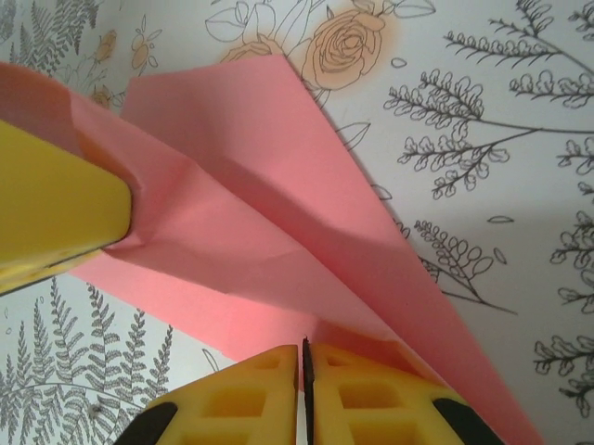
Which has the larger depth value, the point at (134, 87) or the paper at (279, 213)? It would be the point at (134, 87).
